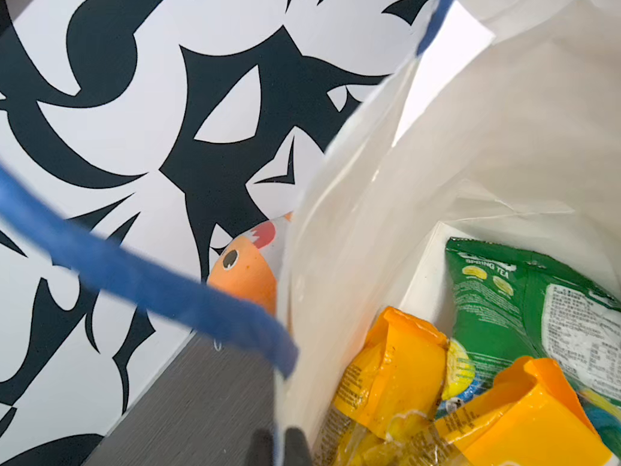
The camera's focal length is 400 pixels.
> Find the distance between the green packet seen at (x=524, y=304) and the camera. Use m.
0.252m
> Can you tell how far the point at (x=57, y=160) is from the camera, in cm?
40.6cm
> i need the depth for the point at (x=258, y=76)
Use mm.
510mm
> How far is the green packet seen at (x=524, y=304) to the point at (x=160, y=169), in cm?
39.9cm
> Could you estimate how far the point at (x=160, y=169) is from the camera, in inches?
18.8in
